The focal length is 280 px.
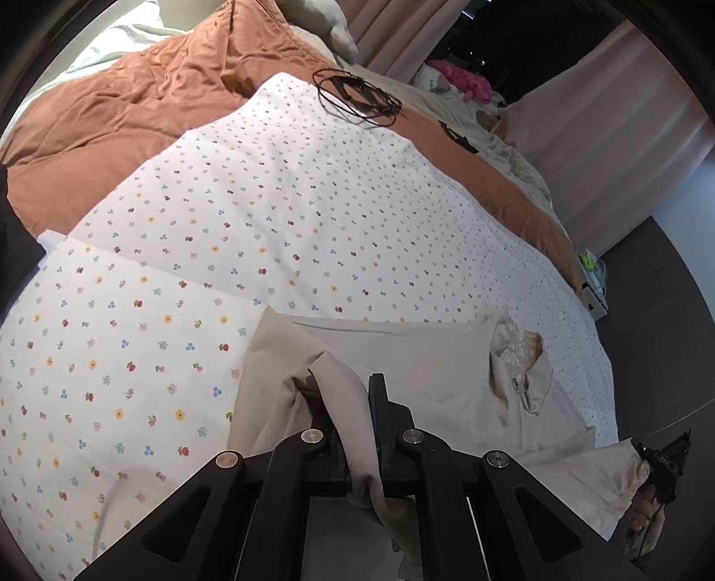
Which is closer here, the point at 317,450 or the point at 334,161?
the point at 317,450

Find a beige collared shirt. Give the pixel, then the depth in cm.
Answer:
[442, 371], 28.0 cm

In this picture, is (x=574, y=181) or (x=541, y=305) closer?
(x=541, y=305)

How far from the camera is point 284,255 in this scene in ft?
0.898

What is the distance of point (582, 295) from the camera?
835 millimetres

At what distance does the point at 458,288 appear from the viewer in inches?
15.65

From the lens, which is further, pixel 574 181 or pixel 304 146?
pixel 574 181

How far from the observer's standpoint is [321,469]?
0.073m

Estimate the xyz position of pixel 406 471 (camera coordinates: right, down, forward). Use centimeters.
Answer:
(1.4, 4.8, 7.1)

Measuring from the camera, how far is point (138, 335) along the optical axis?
0.524 feet

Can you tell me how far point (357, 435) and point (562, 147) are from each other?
1739 mm

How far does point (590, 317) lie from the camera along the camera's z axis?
2.609 ft

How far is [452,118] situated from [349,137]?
698mm

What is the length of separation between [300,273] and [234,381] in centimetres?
13.1

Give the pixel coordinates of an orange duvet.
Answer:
[119,103]

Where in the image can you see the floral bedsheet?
[277, 232]

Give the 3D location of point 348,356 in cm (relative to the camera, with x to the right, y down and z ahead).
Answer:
(-0.9, 4.0, 24.1)

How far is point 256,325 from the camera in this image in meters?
0.218

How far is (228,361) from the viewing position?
0.623 feet

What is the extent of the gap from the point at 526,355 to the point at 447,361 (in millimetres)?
203
